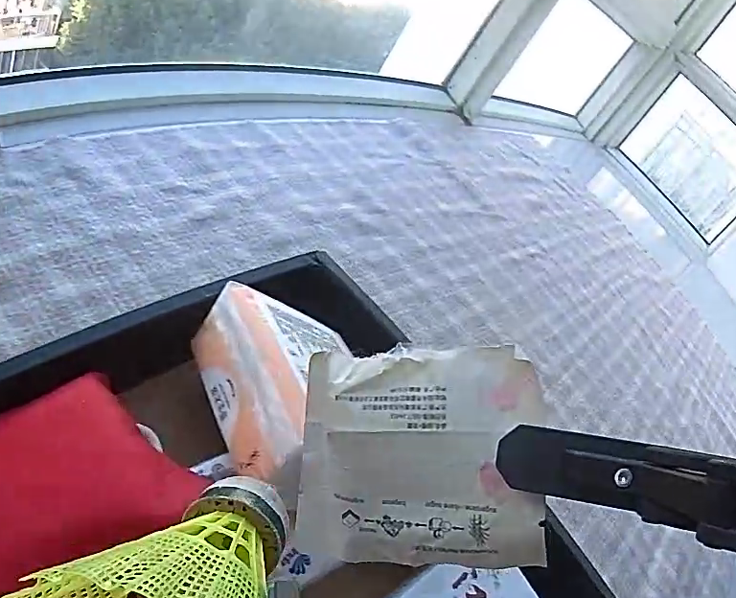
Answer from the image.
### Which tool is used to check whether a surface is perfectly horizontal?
A spirit level

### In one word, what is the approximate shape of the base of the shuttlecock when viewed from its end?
Round

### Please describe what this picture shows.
A black gripper is beside a torn piece of printed paper above a dark-rimmed box holding several items, including a red object and an orange and white package, on a cloth-covered surface near windows.

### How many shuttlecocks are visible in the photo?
There is one shuttlecock.

### What is the Euclidean distance between the checked cloth near (180, 197) and the torn paper wrapper near (420, 456)? Reply in plain English.
Measured point to point, the checked cloth near (180, 197) and the torn paper wrapper near (420, 456) are 32.5 centimetres apart.

### what depth is the checked cloth near (180, 197) at
Reply in plain English.
The range from the camera to the checked cloth near (180, 197) is 43.0 centimetres.

### How far is the point at (10, 201) from the point at (51, 552)? Reply in plain English.
Going straight from the point at (10, 201) to the point at (51, 552) covers 27.3 centimetres.

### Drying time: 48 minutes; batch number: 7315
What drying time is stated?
The stated drying time is 48 minutes.

